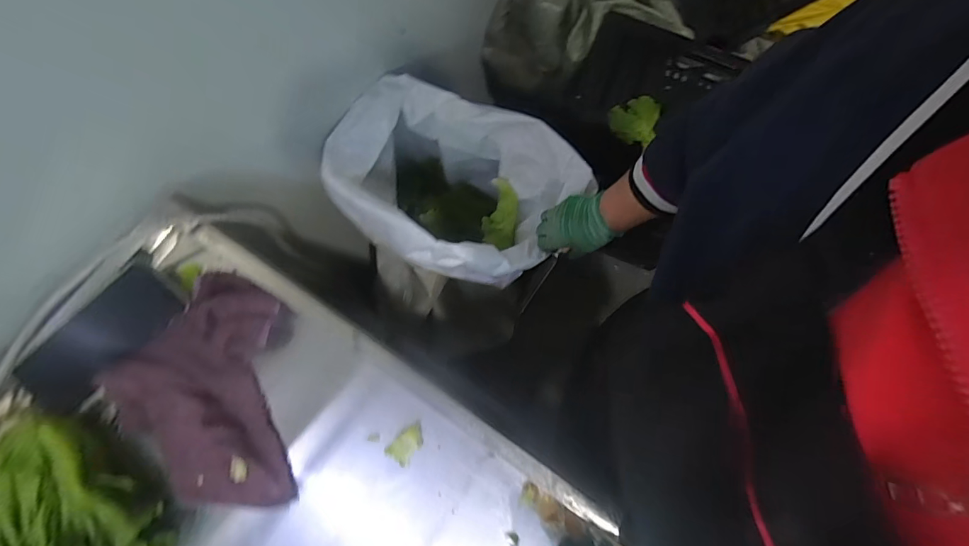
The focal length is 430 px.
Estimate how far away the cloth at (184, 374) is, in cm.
41.1
